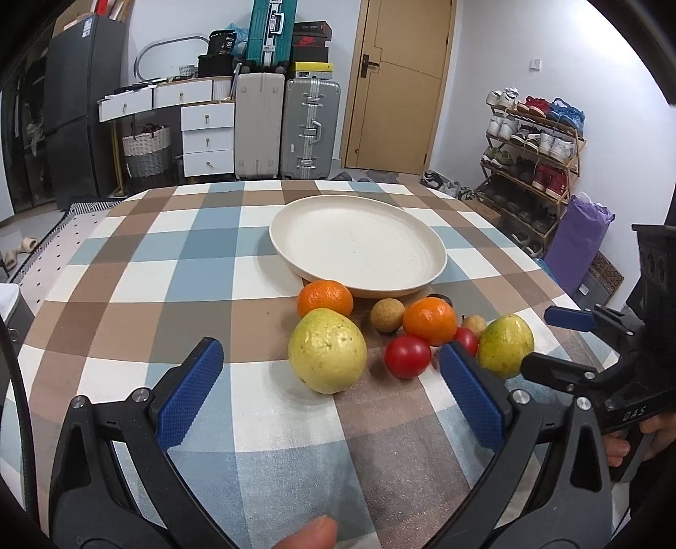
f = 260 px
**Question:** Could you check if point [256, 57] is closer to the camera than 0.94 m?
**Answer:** no

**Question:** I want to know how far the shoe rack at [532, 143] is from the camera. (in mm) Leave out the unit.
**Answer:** 1104

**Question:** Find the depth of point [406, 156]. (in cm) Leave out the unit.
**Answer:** 240.1

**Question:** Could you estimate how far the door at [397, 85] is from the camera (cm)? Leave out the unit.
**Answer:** 192.5

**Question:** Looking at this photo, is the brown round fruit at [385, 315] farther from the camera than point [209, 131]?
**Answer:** no

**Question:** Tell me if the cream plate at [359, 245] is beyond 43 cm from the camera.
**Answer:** no

